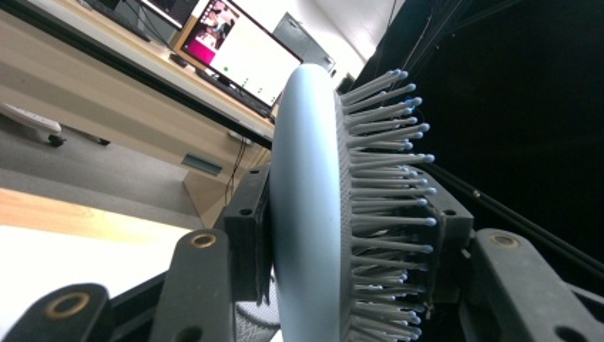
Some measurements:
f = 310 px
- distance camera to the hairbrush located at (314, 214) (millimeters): 74
